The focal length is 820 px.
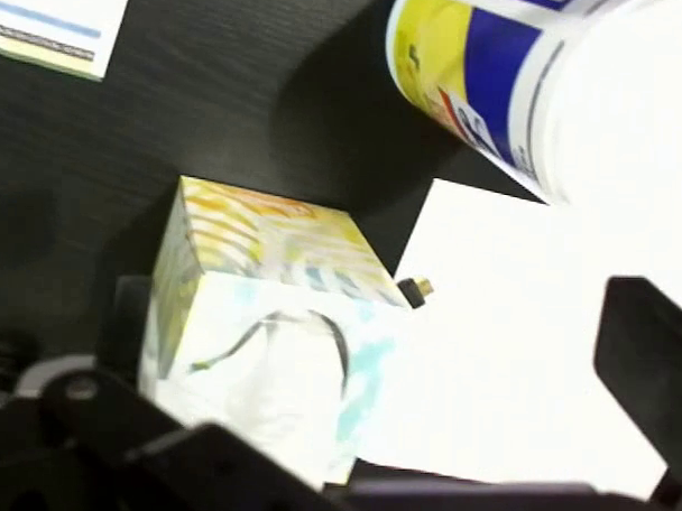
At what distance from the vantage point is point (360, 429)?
43.6 centimetres

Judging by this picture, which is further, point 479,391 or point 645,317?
point 479,391

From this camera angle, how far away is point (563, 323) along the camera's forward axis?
1.992 ft

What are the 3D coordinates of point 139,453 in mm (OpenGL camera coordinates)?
(-23, -23, -92)

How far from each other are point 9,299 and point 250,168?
0.171 meters

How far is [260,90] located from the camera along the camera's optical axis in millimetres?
480

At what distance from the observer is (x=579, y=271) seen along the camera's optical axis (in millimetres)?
593

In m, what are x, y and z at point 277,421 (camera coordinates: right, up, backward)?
(-0.029, -0.074, -0.368)

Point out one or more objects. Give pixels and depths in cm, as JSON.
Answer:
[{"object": "bottle", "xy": [504, 50], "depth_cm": 35.3}]

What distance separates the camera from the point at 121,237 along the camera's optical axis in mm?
493

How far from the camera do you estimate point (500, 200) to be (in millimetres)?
553

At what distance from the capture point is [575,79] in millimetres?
309

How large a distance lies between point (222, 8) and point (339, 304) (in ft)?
0.600

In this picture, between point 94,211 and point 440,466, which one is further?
point 440,466

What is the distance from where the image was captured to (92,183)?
475mm

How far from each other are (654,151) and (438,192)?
225mm

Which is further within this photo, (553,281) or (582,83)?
(553,281)

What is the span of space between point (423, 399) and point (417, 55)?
0.872 ft
